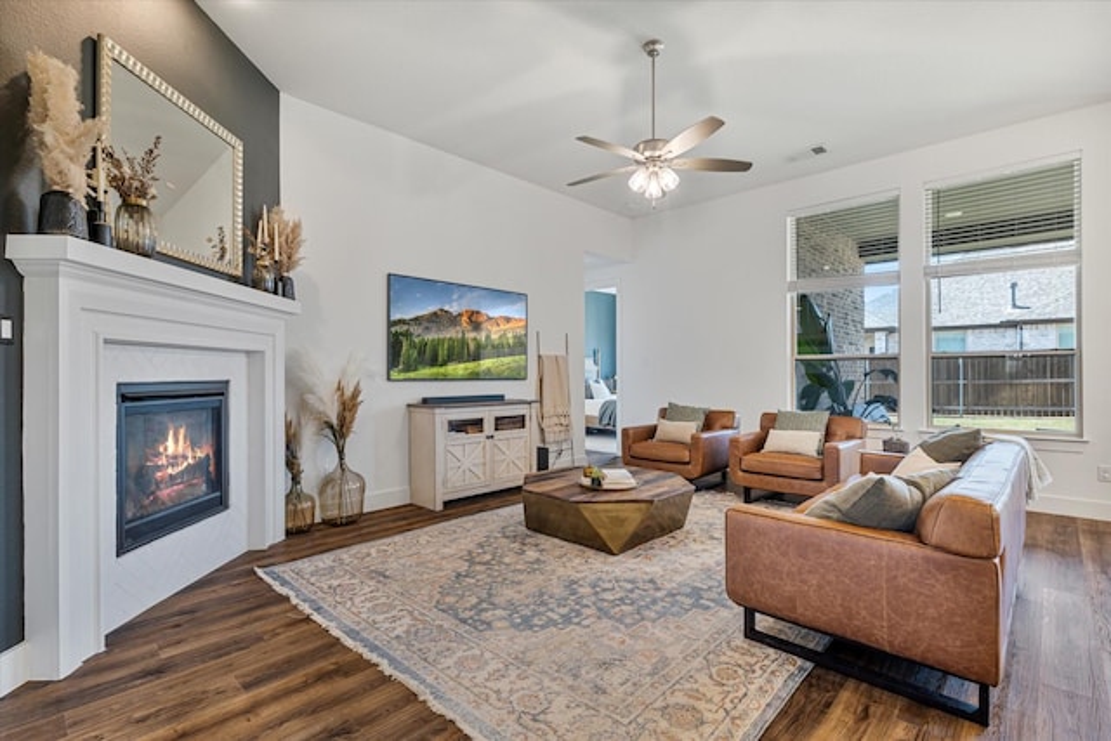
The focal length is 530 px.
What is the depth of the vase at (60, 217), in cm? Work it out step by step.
Edges: (38, 214), (87, 214)
Real size ≈ 19.6 cm
Size in pixels = 87 − 38 = 49 px
Depth = focal length × real size / size in pixels = 530 × 19.6 / 49 = 212.0 cm
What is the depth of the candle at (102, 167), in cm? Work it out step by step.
Edges: (101, 138), (102, 204)
Real size ≈ 30.0 cm
Size in pixels = √((102 − 101)² + (204 − 138)²) = 66 px
Depth = focal length × real size / size in pixels = 530 × 30.0 / 66 = 240.9 cm
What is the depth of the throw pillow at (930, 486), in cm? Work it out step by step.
Edges: (908, 484), (958, 469)
Real size ≈ 20.8 cm
Size in pixels = √((958 − 908)² + (484 − 469)²) = 52 px
Depth = focal length × real size / size in pixels = 530 × 20.8 / 52 = 212.0 cm
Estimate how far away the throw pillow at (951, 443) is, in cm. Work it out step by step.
Edges: (918, 445), (983, 444)
Real size ≈ 38.3 cm
Size in pixels = √((983 − 918)² + (445 − 444)²) = 65 px
Depth = focal length × real size / size in pixels = 530 × 38.3 / 65 = 312.3 cm
